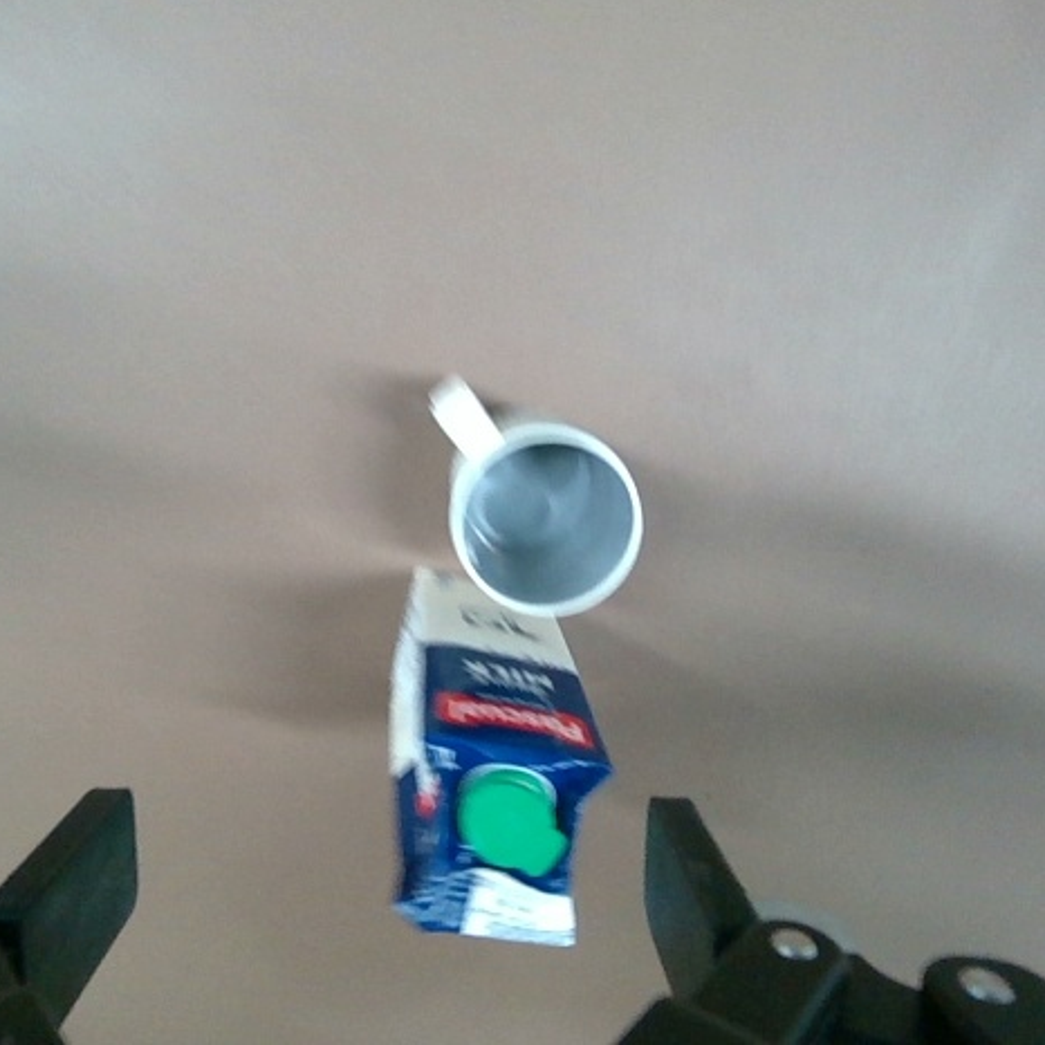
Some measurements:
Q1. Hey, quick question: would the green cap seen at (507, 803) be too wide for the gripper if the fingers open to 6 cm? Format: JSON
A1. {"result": false}

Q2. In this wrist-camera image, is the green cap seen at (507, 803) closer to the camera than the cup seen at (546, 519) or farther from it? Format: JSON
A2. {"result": "closer"}

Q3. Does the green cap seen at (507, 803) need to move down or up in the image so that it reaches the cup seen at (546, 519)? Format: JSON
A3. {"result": "up"}

